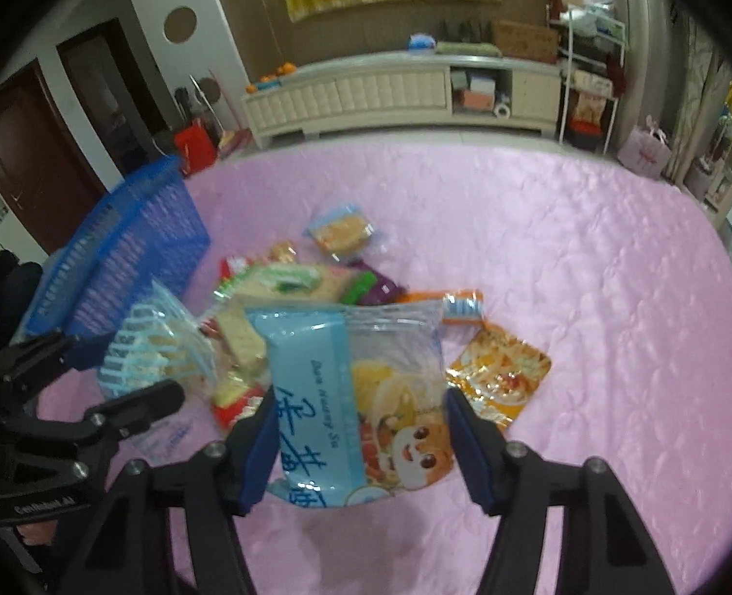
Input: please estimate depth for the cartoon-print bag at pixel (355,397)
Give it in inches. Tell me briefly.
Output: 4.0 inches, roughly.
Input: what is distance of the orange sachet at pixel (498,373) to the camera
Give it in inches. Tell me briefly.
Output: Looks like 7.5 inches.
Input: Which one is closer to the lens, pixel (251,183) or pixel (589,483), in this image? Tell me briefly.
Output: Looks like pixel (589,483).
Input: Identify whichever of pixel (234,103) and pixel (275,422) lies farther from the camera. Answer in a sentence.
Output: Pixel (234,103) lies farther out.
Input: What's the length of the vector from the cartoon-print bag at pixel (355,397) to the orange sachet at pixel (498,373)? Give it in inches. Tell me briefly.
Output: Roughly 5.2 inches.
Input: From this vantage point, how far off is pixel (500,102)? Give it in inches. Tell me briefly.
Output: 45.5 inches, roughly.
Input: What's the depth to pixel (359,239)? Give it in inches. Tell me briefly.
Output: 10.8 inches or so.
